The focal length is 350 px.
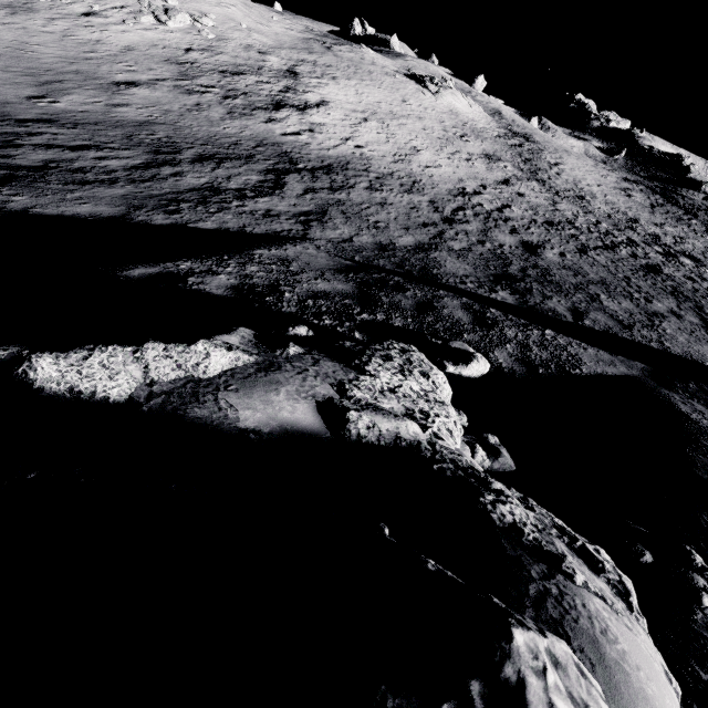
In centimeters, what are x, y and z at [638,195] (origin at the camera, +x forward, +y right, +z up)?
(3059, 2462, 1372)

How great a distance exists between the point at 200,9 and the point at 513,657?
3765 cm

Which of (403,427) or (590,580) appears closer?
(590,580)

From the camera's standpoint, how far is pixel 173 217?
27.2ft

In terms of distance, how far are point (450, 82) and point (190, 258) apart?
137 feet

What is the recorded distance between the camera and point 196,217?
28.2ft

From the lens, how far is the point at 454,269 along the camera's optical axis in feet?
29.4

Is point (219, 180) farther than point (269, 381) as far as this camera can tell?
Yes

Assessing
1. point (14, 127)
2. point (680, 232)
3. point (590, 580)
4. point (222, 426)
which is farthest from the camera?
point (680, 232)

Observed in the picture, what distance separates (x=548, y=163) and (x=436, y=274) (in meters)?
31.0

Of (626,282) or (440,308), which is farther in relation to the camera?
(626,282)

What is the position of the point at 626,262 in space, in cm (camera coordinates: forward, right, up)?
(1434, 1105, 370)

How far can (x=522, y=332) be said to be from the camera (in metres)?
6.34

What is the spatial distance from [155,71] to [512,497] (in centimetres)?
2509

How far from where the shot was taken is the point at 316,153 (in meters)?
16.2

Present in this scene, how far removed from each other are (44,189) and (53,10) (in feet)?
73.2

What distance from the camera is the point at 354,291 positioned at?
245 inches

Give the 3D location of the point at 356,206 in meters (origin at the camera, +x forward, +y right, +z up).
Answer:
(12.22, 0.10, 5.10)

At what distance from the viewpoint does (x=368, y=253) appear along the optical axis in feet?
29.0

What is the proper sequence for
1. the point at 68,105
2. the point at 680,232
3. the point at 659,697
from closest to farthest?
the point at 659,697
the point at 68,105
the point at 680,232

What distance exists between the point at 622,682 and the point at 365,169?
17641 mm

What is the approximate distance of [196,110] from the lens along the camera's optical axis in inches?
640

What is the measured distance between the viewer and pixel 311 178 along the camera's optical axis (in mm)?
13461
